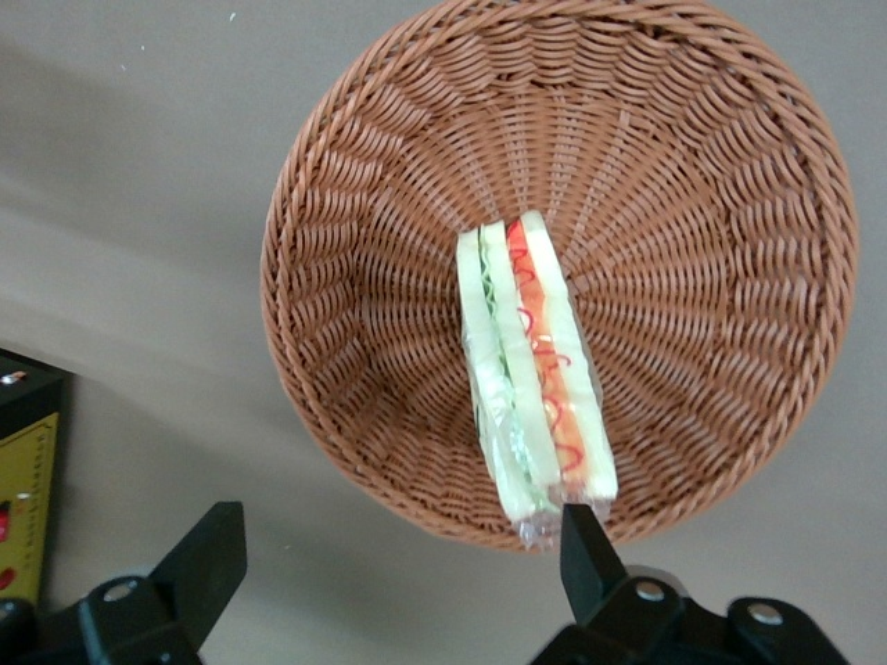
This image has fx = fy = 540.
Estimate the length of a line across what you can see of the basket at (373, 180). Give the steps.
True size ≈ 29.1 cm
Edges: (261, 275), (855, 275)
Size in pixels = 855 − 261 = 594 px
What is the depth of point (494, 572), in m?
0.384
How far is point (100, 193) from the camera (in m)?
0.331
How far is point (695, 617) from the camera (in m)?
0.103
